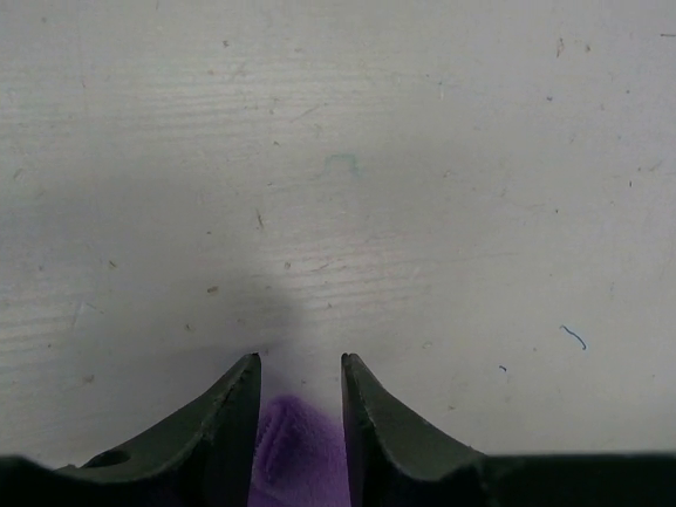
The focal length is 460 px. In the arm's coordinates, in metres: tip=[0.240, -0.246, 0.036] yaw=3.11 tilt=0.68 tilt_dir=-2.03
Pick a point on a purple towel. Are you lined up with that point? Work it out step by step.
Purple towel: at (300, 506)
Going straight down, the gripper lands at: (281, 333)
Offset right in the picture ≈ 0.006 m
Offset up in the picture ≈ -0.076 m
Picture right, in the arm's axes = (cos(yaw), sin(yaw)) = (cos(3.11), sin(3.11)) = (-1.000, 0.032)
Picture up, in the arm's axes = (-sin(yaw), cos(yaw)) = (-0.032, -1.000)
Move = offset right × picture right + offset up × picture up = 0.006 × (-1.000, 0.032) + (-0.076) × (-0.032, -1.000) = (-0.004, 0.076) m
Target = tip + move = (0.240, -0.246) + (-0.004, 0.076) = (0.236, -0.170) m
Distance to move = √((-0.004)² + 0.076²) = 0.076 m
Lined up (within 0.02 m)? 0.076 ≥ 0.02, so no
